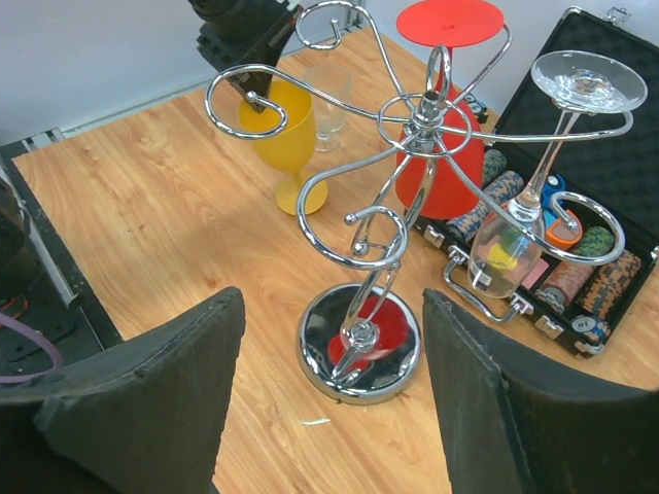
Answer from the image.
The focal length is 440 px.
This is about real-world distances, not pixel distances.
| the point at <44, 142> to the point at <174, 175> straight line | 0.226 meters |
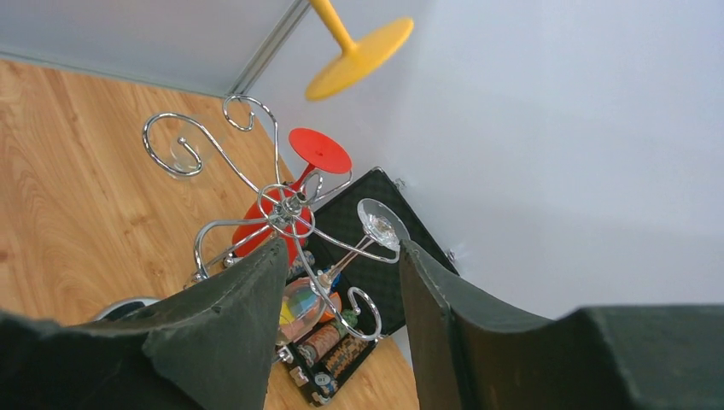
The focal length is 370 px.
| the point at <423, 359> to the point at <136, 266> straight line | 0.547 meters |
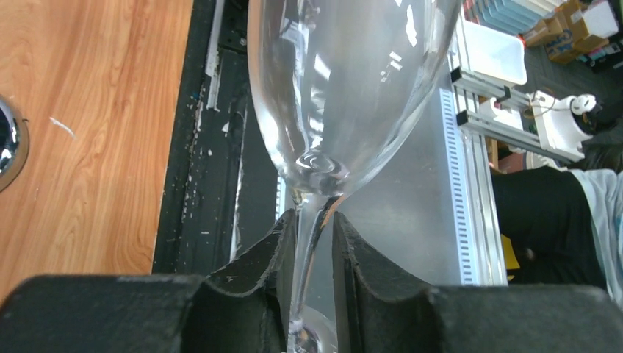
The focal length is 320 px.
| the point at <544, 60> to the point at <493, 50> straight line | 1.871 meters |
